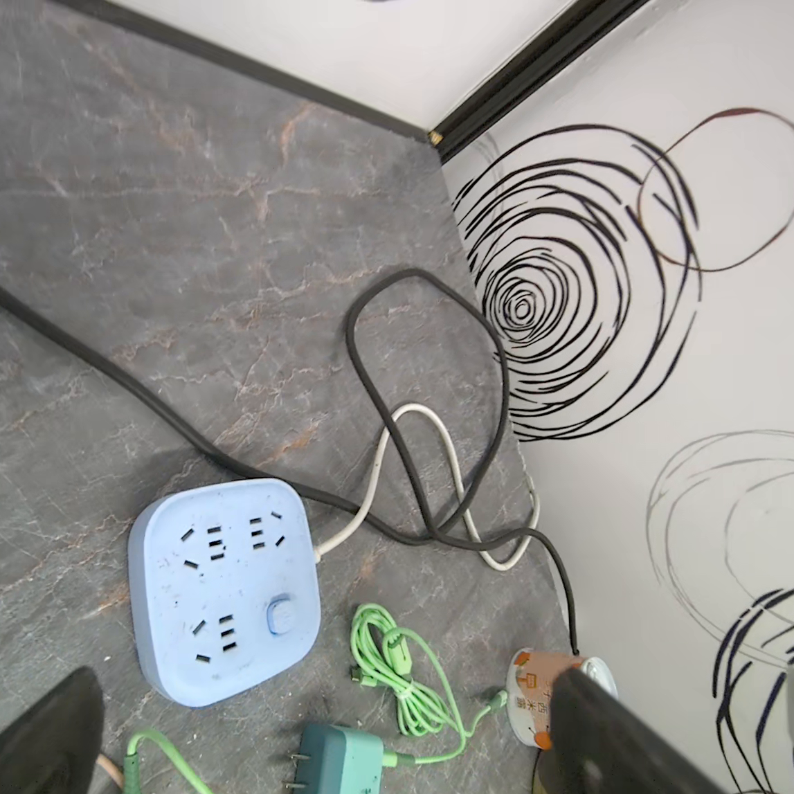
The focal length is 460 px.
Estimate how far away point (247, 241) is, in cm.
33.2
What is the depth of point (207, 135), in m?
0.330
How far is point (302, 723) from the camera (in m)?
0.283
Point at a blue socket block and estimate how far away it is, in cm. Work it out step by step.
Location: (227, 589)
Edges: (131, 606), (318, 579)
Span in the image = √((318 - 131)² + (606 - 579)²) = 189 px
Real span ≈ 10.1 cm
Distance from the camera = focal length · real span / span in the image = 460 · 10.1 / 189 = 24.6 cm
